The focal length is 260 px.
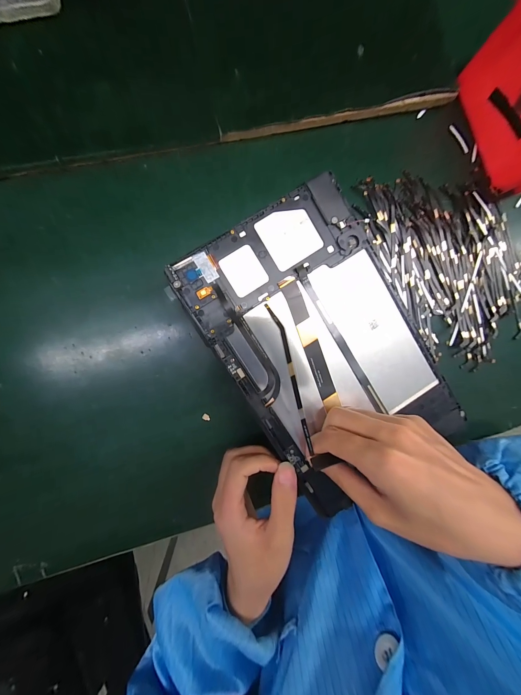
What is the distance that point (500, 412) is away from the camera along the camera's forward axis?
285 millimetres

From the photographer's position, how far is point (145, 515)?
0.840ft

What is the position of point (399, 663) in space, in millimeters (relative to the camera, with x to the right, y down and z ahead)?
(94, 214, 173)

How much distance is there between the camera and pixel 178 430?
25.2 centimetres

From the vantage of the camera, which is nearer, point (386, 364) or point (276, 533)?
point (276, 533)

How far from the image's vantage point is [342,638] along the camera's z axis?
7.91 inches

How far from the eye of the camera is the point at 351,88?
24.4 centimetres

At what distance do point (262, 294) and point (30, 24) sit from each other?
0.969ft

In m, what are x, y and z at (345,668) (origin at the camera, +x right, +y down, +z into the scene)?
(0.062, 0.235, 0.187)

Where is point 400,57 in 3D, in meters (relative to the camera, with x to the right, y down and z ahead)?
(0.135, -0.278, 0.246)

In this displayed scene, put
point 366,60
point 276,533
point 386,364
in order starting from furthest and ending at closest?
point 366,60
point 386,364
point 276,533

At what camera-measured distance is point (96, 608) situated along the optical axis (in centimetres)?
38.2

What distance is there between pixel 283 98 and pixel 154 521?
0.424 metres

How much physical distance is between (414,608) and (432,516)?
0.126m

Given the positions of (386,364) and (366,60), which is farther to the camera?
(366,60)

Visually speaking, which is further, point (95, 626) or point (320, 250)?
point (95, 626)

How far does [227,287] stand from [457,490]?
0.195 m

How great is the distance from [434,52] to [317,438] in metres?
0.377

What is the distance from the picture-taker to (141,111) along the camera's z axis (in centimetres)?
22.4

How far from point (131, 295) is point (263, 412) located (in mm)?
162

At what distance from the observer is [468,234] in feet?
0.883

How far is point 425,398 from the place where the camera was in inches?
8.51

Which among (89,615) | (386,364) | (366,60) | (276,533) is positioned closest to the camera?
(276,533)
